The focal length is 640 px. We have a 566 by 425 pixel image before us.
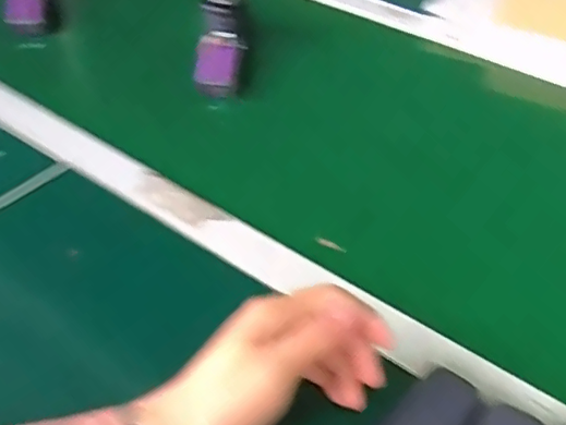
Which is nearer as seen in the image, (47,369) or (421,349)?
(421,349)

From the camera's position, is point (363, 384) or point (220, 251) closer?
point (363, 384)

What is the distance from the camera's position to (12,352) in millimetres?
604

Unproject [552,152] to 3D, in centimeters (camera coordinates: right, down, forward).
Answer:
(37.2, -8.4, 86.5)

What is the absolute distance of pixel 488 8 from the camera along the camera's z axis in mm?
843

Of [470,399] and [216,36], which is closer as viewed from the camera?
[470,399]

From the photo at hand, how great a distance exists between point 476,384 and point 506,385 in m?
0.019

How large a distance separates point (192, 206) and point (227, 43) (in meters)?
0.257

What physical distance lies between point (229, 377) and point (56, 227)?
0.791 feet

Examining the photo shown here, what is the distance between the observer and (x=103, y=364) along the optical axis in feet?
2.178

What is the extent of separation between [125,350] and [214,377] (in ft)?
1.090

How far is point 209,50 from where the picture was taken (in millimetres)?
713

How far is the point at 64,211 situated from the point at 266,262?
0.170 metres

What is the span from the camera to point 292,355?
1.180 ft

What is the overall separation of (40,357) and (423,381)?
1.260 feet

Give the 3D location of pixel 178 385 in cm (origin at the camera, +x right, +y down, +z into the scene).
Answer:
(-5.9, 9.8, 37.0)

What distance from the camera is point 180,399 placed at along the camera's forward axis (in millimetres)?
362

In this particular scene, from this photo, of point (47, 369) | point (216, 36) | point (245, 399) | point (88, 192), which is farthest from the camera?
point (216, 36)

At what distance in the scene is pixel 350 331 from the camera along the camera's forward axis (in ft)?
1.237

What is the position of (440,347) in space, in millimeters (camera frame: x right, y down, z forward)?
(103, 88, 415)

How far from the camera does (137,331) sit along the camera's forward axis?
2.178 ft

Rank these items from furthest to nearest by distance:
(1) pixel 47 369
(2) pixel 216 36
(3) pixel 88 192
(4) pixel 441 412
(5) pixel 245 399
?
(2) pixel 216 36 > (1) pixel 47 369 > (3) pixel 88 192 > (4) pixel 441 412 > (5) pixel 245 399

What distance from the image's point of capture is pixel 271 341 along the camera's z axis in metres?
0.366
